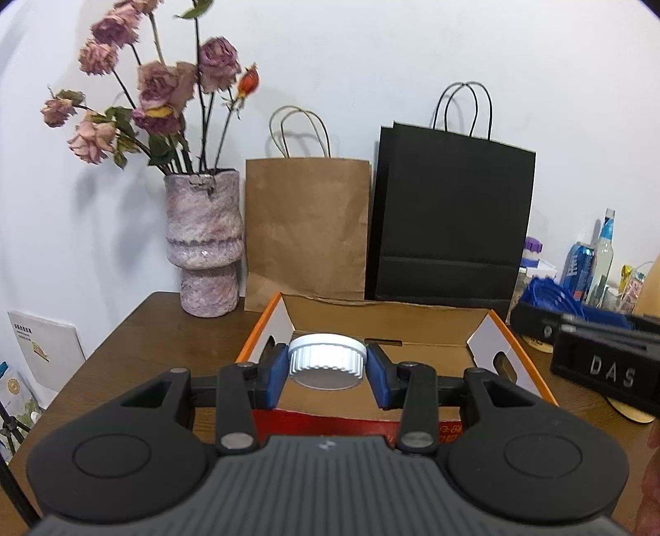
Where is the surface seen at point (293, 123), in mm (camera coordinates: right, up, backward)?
(-61, 266, -489)

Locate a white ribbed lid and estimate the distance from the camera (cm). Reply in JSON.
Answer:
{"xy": [327, 360], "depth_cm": 13.4}

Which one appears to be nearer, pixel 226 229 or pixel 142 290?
pixel 226 229

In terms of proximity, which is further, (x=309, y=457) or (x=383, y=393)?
(x=383, y=393)

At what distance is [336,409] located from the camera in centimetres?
33.2

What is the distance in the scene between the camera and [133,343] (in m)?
0.404

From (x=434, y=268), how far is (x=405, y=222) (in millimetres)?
89

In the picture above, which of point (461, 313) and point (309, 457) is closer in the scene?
point (309, 457)

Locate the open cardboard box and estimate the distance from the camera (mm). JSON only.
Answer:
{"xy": [416, 325], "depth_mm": 452}

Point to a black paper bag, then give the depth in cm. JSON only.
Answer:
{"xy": [449, 222], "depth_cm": 44.3}

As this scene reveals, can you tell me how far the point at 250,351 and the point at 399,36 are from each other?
56.4 centimetres

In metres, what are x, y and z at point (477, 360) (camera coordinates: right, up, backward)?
(0.224, -0.128, -0.415)

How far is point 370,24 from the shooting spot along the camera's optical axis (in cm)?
41.3

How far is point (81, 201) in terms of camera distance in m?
0.524

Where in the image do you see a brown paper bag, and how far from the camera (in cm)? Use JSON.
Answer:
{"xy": [307, 231], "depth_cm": 49.1}

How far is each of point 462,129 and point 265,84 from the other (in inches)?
14.48

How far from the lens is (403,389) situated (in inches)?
3.89

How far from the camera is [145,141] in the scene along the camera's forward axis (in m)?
0.400

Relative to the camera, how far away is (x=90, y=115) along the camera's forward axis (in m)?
0.280

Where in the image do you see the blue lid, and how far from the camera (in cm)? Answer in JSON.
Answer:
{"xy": [552, 295], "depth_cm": 16.5}

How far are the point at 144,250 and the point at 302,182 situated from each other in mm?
375

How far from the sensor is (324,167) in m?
0.466
